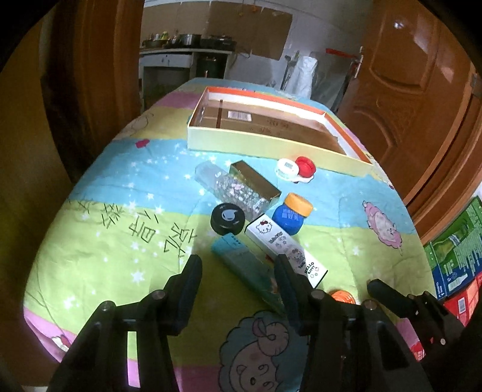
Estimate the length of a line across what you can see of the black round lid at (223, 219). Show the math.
Physical size ≈ 2.9 cm
Opposite edges: (210, 219), (245, 219)
Size in the image = 245 - 210 = 35 px
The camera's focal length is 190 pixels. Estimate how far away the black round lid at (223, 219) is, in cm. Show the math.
Depth = focal length × physical size / size in the image = 190 × 2.9 / 35 = 15.7 cm
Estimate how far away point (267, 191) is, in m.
0.180
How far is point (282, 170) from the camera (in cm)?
21.6
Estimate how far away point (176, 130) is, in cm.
25.4
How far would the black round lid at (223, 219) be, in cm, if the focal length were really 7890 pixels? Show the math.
Depth = focal length × physical size / size in the image = 7890 × 2.9 / 35 = 653.7 cm
